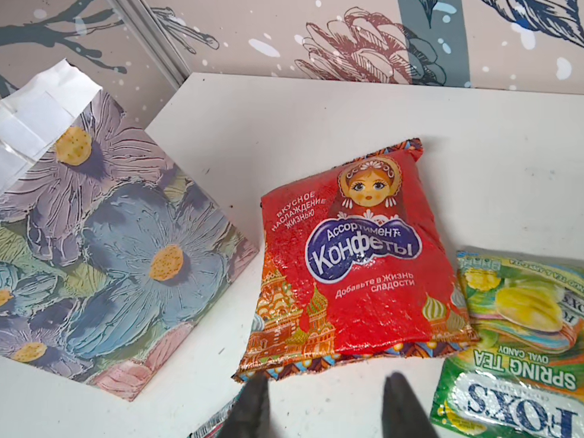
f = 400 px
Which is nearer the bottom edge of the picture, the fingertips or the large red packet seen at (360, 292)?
The fingertips.

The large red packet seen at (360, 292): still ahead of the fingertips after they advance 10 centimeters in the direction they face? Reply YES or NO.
YES.

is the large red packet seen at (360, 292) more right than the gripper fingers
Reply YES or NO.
YES.

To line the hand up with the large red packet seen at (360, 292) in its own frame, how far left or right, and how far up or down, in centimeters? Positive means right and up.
3.2, -17.4

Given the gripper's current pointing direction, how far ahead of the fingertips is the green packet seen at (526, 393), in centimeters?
13.9

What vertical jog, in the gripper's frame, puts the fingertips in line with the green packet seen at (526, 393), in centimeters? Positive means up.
-19.3

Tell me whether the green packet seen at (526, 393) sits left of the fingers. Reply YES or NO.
NO.

